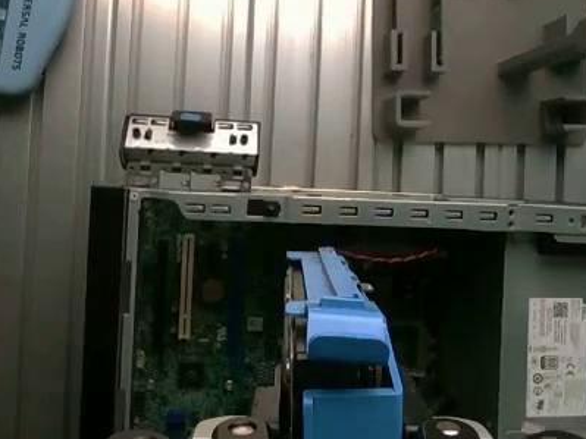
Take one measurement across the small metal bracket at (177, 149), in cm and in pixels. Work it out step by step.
Real size ≈ 8.8 cm
Opposite edges: (121, 146), (259, 155)
Size in pixels = √((259 − 121)² + (155 − 146)²) = 138 px
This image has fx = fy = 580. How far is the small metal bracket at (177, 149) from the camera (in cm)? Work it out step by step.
Distance from the camera = focal length × real size / size in pixels = 580 × 8.8 / 138 = 37.0 cm
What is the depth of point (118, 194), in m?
0.33
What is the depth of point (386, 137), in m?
0.52
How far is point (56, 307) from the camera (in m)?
0.49
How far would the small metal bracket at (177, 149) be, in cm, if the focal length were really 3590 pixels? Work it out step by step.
Distance from the camera = focal length × real size / size in pixels = 3590 × 8.8 / 138 = 228.9 cm
